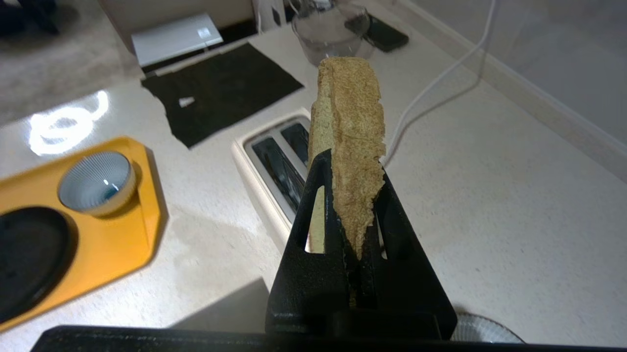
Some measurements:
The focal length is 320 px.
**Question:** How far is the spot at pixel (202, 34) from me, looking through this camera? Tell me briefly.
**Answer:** Maybe 73.1 inches.

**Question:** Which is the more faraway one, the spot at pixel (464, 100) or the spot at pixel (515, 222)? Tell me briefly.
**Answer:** I'd go with the spot at pixel (464, 100).

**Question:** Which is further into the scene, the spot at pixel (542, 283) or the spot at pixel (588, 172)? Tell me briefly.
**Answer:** The spot at pixel (588, 172) is further.

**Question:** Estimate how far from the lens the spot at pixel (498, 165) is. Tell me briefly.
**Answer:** 21.7 inches, roughly.

